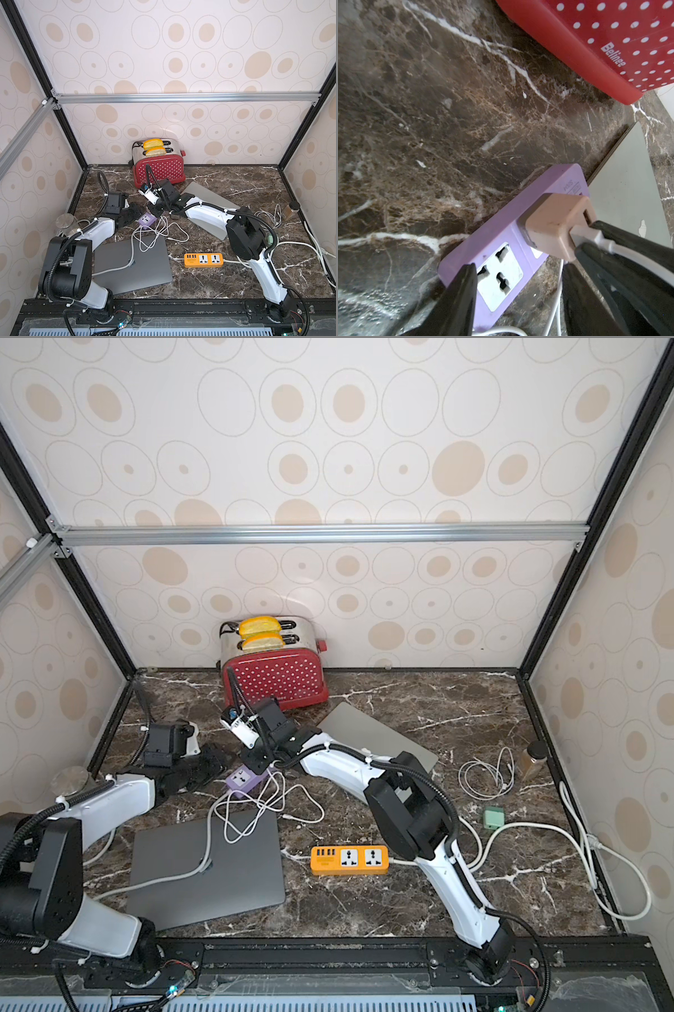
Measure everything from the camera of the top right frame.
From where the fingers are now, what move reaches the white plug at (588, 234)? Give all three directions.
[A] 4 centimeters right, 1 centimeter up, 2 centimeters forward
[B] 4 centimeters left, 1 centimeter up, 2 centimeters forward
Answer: [A] 4 centimeters right, 1 centimeter up, 2 centimeters forward
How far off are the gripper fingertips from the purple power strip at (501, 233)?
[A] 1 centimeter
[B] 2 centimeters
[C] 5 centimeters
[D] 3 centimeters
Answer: [C] 5 centimeters
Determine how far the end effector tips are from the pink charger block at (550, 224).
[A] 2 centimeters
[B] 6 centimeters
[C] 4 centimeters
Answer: [C] 4 centimeters
